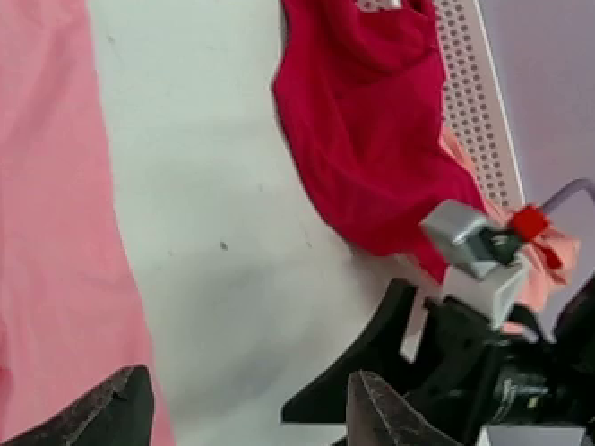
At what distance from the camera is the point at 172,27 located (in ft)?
1.753

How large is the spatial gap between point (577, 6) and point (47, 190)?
63.3cm

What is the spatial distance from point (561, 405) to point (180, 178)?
0.973ft

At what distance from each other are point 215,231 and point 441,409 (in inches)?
8.52

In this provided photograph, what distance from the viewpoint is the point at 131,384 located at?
132 millimetres

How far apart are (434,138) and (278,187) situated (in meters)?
0.148

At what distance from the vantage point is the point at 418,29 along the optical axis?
0.646 meters

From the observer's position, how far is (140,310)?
17.50 inches

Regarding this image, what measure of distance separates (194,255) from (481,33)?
0.511m

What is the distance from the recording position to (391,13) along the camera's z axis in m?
0.645

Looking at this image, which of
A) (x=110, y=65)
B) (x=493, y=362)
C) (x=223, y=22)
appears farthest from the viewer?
(x=223, y=22)

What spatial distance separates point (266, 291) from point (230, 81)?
17.0 cm

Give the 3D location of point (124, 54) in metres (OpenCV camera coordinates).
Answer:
(-0.117, -0.113, 0.488)

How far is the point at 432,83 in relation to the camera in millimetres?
636

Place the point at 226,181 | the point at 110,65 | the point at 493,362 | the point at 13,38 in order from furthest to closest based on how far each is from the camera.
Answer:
the point at 226,181 → the point at 110,65 → the point at 13,38 → the point at 493,362

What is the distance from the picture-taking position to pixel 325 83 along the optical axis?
25.63 inches

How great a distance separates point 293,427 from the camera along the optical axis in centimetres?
54.3

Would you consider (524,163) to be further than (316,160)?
Yes

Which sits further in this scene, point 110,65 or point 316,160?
point 316,160

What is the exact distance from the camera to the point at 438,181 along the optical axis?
2.079 feet

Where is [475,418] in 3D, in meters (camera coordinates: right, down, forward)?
(0.100, 0.110, 0.389)

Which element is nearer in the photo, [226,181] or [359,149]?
[226,181]

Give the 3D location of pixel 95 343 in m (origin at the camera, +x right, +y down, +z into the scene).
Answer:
(-0.120, 0.072, 0.411)
